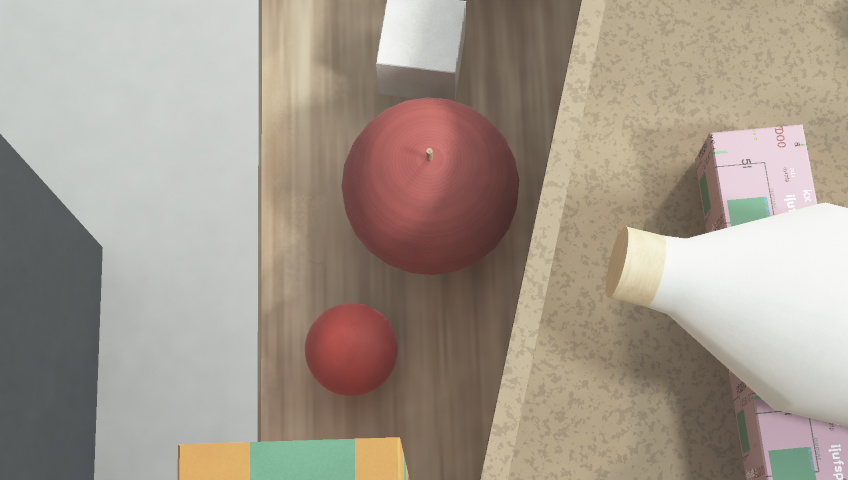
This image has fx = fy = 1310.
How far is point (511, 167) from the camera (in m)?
0.592
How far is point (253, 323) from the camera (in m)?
1.569
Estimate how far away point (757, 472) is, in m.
0.579
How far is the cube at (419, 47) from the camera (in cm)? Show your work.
Actual size ~ 4.0 cm
Opposite edges: (379, 45), (462, 51)
Size in the image = sqrt((462 - 379)**2 + (51 - 45)**2) = 83 px
Distance = focal length * actual size / size in the image = 1310 * 4.0 / 83 = 63.1 cm
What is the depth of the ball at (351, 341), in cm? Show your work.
Actual size ~ 4.1 cm
Opposite edges: (351, 303), (351, 395)
Size in the image = 395 - 303 = 92 px
Distance = focal length * actual size / size in the image = 1310 * 4.1 / 92 = 58.4 cm
